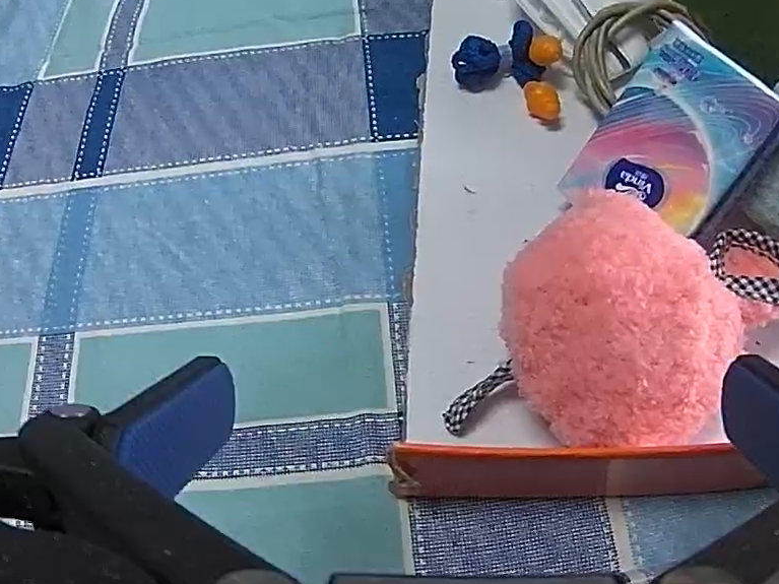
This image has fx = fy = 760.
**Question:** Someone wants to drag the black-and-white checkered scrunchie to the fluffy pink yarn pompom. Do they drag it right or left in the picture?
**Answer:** left

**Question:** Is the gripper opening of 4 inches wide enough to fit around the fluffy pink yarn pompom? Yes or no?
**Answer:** yes

